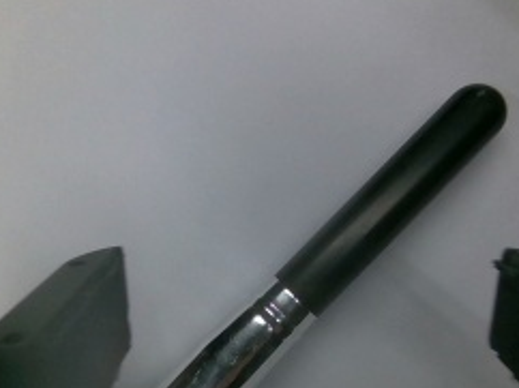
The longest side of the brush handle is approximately 8 centimetres.
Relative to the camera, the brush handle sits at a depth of 12 centimetres.
